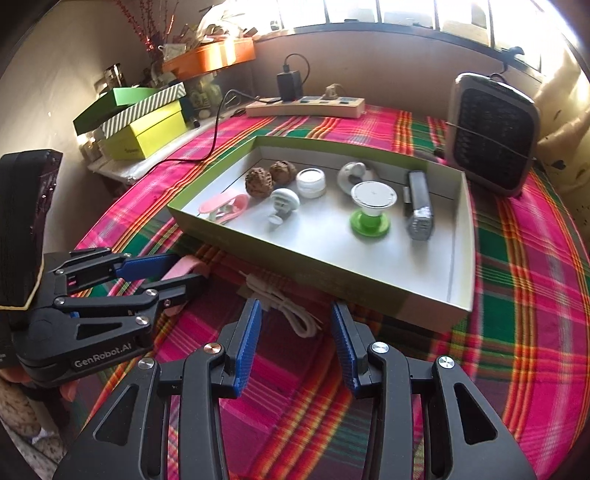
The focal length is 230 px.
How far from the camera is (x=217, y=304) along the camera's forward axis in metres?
0.15

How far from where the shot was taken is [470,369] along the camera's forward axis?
9.3 cm

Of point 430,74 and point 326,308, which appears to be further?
point 430,74

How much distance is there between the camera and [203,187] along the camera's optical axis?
212mm

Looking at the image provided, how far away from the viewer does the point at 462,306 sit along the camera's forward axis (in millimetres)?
95

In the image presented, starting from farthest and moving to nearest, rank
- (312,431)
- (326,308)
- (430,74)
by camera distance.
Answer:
(430,74), (326,308), (312,431)

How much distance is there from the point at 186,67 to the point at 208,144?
331mm

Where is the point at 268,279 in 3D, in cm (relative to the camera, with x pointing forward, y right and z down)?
(16.0, -1.8, 2.2)

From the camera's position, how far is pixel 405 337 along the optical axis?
0.12 m

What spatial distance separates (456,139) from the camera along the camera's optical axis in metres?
0.18

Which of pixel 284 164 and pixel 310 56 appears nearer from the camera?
pixel 284 164

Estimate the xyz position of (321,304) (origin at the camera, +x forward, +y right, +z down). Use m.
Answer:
(0.142, 0.018, 0.036)

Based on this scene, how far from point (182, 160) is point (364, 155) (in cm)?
29.0

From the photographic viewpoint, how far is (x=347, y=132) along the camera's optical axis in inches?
12.23

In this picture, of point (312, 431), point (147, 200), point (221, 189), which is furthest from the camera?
point (147, 200)

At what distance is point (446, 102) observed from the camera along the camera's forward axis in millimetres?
351

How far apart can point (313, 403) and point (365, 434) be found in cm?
3.6

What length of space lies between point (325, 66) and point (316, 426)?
669mm

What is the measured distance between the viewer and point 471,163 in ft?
0.61

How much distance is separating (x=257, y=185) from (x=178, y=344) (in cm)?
15.0

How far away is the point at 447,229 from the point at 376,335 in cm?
11.5

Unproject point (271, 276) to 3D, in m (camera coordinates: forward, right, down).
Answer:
(0.161, -0.015, 0.020)

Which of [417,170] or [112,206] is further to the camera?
[112,206]
